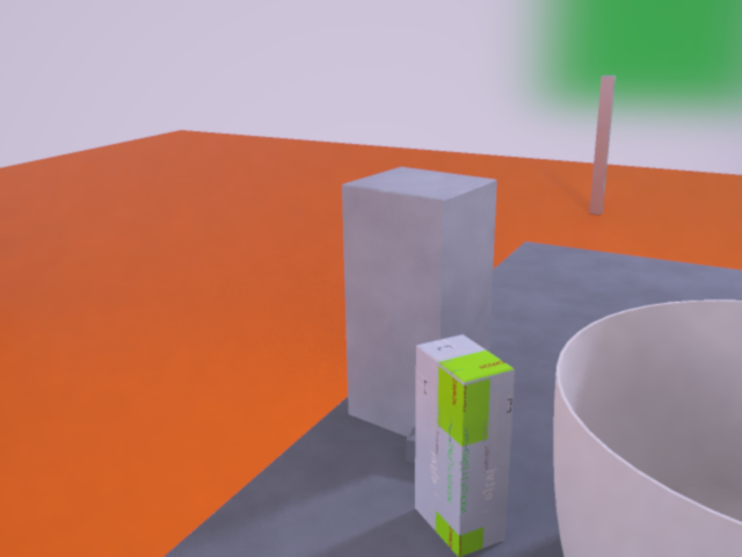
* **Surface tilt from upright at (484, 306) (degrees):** 0°
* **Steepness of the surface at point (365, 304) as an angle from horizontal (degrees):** 90°
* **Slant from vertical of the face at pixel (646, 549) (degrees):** 2°
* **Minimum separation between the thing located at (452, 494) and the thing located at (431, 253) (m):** 0.046 meters
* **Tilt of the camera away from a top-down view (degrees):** 70°
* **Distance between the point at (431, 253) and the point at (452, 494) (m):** 0.133 meters
